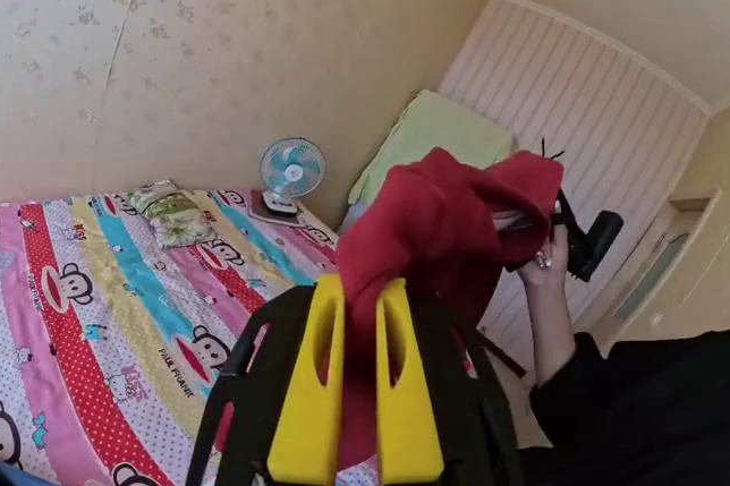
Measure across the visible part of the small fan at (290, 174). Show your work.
Real size ≈ 33.9 cm
Endpoints: (263, 154), (311, 191)
Size in pixels = sqrt((311 - 263)^2 + (191 - 154)^2) = 61 px
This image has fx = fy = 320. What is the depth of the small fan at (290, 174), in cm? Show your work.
Distance = focal length * real size / size in pixels = 320 * 33.9 / 61 = 177.8 cm
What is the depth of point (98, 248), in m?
0.909
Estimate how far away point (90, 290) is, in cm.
77.3
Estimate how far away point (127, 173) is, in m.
1.185
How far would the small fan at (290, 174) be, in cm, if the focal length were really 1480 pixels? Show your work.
Distance = focal length * real size / size in pixels = 1480 * 33.9 / 61 = 822.5 cm
